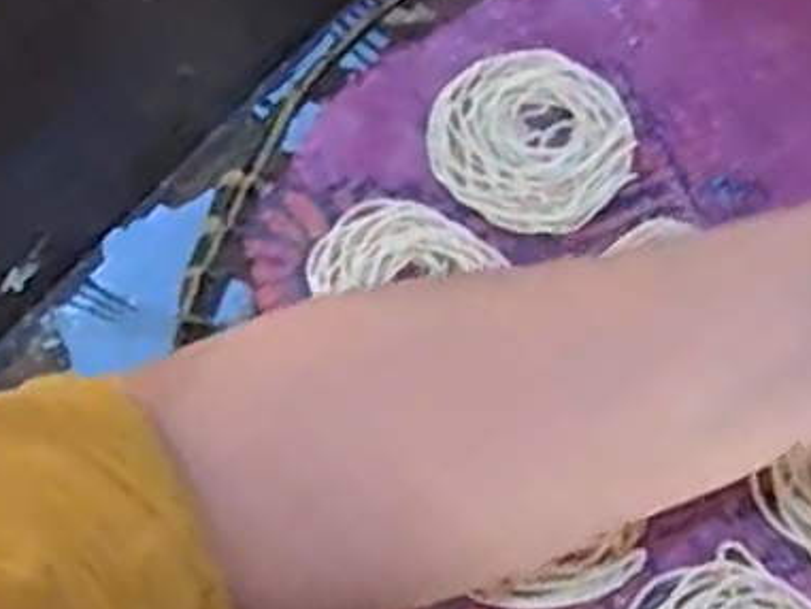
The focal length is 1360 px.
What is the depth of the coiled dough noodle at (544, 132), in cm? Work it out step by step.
Edges: (425, 143), (637, 143)
Real size ≈ 7.8 cm
Size in the image = 637 − 425 = 212 px
Depth = focal length × real size ÷ size in the image = 1360 × 7.8 ÷ 212 = 50.0 cm
